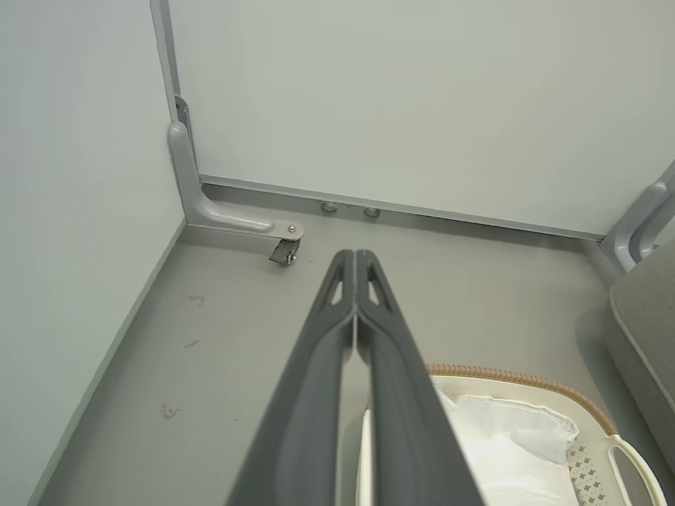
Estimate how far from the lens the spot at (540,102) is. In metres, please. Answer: Approximately 0.562 m
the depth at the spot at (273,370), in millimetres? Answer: Approximately 521 mm
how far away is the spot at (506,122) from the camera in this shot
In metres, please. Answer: Approximately 0.589 m
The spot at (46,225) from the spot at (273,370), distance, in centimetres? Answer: Approximately 34.3 cm
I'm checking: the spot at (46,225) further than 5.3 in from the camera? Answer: Yes
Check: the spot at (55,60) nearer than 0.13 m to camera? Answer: No
